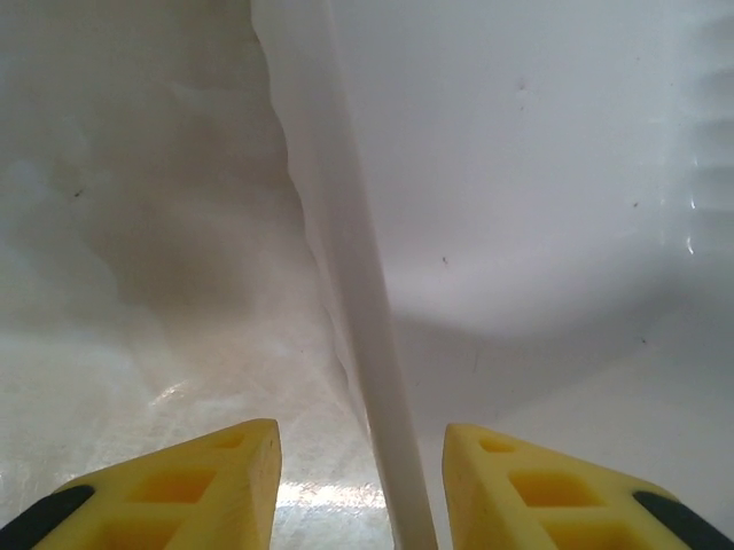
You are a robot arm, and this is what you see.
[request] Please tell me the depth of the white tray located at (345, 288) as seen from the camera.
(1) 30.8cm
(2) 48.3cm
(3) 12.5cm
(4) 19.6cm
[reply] 3
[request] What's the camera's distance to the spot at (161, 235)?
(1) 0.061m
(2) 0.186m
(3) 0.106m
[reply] 3
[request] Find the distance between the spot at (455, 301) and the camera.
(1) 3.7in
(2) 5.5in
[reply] 2
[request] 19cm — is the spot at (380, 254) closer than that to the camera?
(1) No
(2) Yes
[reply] 2
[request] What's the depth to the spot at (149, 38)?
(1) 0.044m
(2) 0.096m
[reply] 2
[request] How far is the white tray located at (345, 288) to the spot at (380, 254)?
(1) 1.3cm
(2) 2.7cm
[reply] 1
